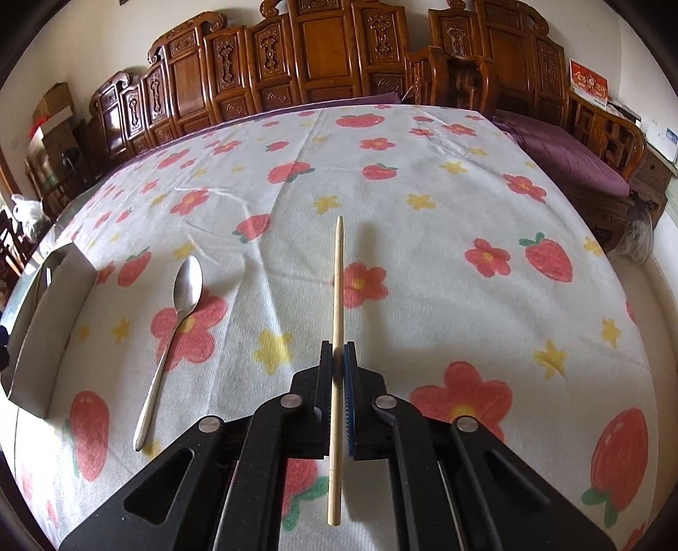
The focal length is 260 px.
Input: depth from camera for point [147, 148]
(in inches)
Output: Estimated at 42.2 in.
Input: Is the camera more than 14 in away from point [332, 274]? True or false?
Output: False
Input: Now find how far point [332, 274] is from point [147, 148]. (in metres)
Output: ~1.644 m
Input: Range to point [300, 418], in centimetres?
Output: It's roughly 7.4 cm from the lens.
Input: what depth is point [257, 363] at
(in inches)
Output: Its depth is about 5.4 in.
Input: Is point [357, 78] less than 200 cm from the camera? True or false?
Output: True
